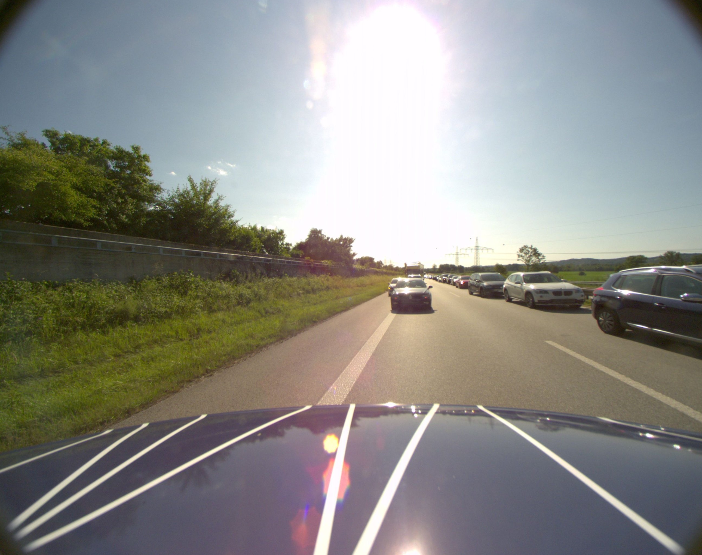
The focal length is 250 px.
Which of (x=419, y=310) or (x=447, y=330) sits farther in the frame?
(x=419, y=310)

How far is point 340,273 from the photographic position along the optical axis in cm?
2882

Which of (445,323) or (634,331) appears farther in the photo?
(445,323)

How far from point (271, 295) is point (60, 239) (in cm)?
753

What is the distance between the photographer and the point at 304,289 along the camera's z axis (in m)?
16.5

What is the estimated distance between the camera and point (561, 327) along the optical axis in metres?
7.24

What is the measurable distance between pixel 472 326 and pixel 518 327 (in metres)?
1.26

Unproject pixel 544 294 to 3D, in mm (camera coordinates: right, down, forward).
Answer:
(7765, 698, 9857)

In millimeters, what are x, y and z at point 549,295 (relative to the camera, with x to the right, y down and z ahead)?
(7809, 687, 9642)

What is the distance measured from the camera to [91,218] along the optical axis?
633 cm

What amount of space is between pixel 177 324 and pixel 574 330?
37.2ft

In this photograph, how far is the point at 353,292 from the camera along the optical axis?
24042mm

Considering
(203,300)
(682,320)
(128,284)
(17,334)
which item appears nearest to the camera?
(682,320)

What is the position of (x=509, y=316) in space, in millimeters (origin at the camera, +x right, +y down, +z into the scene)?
(6017, 1491, 9298)

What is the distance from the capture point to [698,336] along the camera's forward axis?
12.9 ft

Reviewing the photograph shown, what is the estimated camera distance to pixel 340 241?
111 ft

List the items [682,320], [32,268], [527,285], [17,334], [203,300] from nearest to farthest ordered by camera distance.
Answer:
[682,320], [17,334], [32,268], [203,300], [527,285]

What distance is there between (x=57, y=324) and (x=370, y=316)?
8.74m

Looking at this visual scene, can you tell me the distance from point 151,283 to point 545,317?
1372 cm

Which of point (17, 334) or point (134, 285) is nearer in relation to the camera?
point (17, 334)

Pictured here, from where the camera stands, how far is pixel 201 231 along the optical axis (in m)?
11.5

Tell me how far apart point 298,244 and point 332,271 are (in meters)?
5.32

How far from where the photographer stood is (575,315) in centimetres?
896
